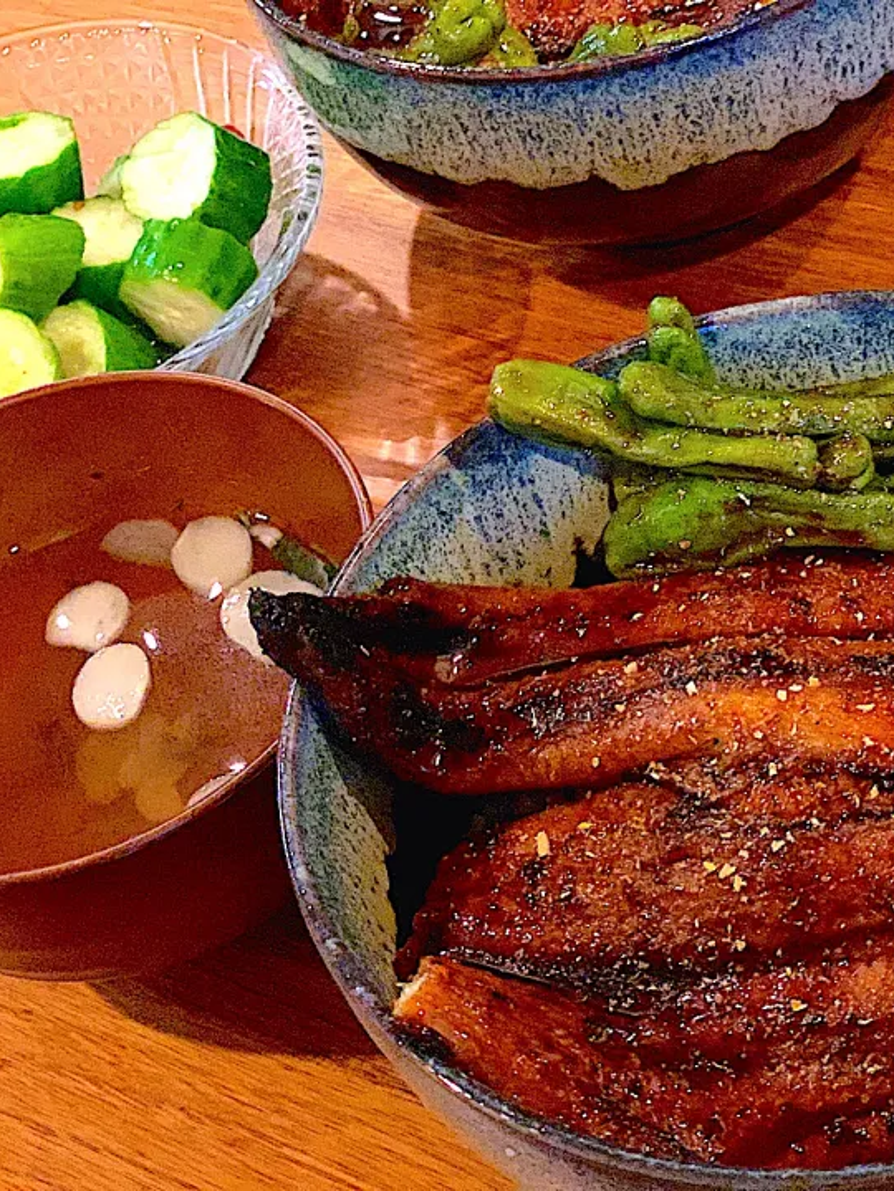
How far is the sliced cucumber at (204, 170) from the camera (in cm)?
43.8
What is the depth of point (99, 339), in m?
0.42
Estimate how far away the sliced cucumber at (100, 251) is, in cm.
43.8
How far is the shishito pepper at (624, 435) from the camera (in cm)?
30.8
